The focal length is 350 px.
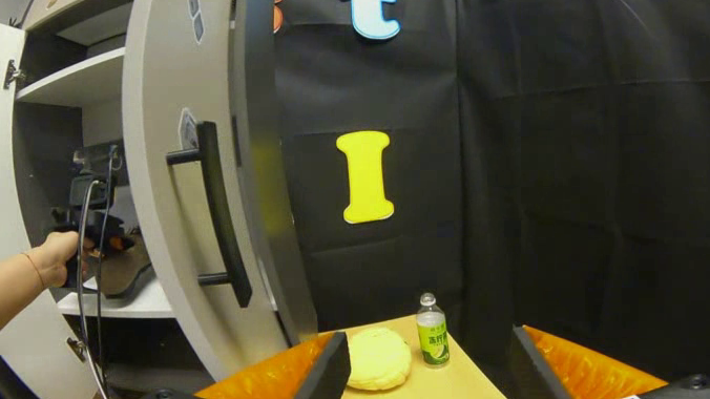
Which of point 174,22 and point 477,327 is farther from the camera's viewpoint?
point 477,327

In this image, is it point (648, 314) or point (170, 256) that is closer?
point (170, 256)

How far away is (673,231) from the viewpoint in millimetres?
432

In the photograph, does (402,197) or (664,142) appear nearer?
(664,142)

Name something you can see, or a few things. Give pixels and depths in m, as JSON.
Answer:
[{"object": "small green-labelled plastic bottle", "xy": [432, 332], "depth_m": 0.645}]

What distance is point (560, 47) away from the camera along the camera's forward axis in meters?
0.628

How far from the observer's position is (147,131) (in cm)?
17.5

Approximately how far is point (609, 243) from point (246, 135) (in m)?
0.754

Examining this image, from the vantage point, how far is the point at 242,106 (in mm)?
397

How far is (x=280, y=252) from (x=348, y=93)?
27.33 inches

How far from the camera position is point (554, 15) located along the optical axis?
0.617 m

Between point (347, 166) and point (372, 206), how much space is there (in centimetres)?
16.8

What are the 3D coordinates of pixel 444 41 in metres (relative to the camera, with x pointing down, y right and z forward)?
(-0.638, 0.296, 1.044)

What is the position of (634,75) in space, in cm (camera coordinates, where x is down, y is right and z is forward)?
(-28.5, 54.4, 45.5)

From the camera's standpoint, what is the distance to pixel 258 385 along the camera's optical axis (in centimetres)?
9.8

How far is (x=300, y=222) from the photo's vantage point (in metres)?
1.035

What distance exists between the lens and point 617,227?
0.569 m

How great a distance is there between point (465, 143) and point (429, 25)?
50.4cm
